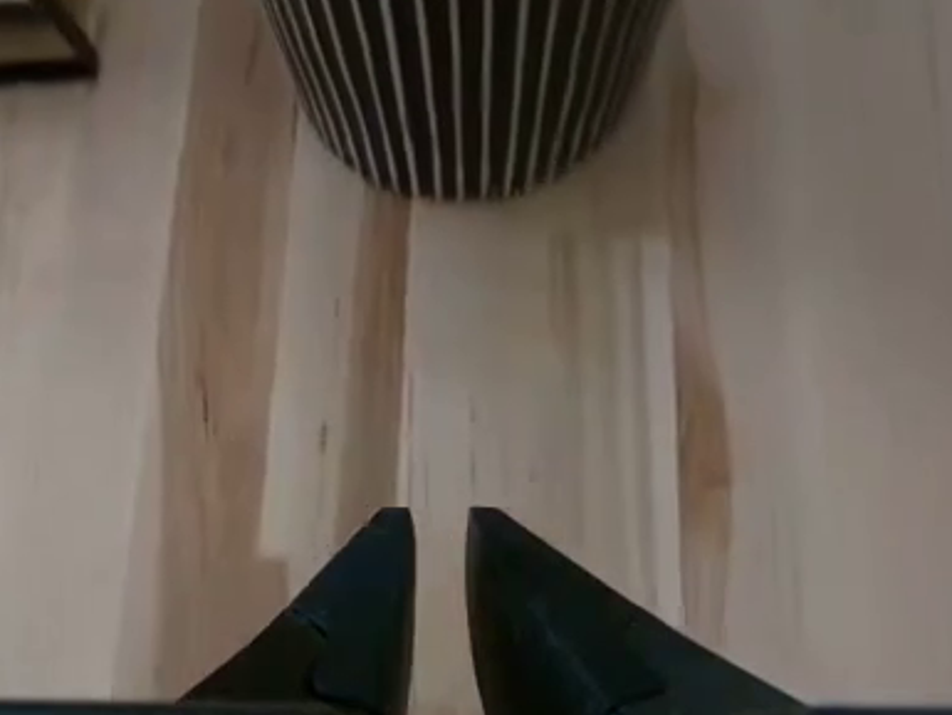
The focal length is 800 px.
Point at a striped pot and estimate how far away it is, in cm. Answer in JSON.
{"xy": [471, 65], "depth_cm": 20.5}
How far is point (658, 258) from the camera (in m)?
0.27
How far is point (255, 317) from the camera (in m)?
0.28
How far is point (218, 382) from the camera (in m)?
0.28
